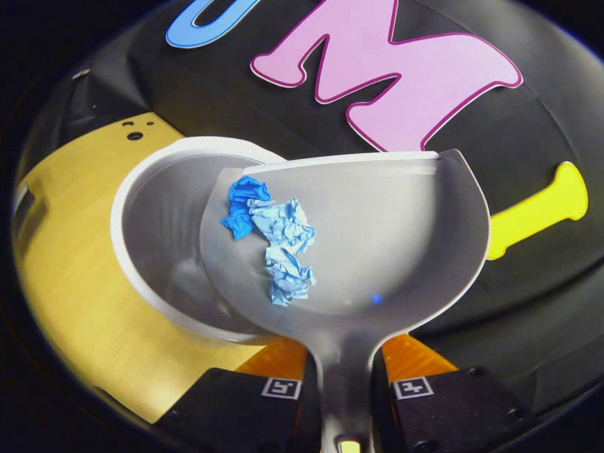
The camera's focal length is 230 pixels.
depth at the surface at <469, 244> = 4.2 inches.
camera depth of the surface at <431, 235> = 5.3 inches.
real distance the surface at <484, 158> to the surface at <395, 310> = 13.1 inches.
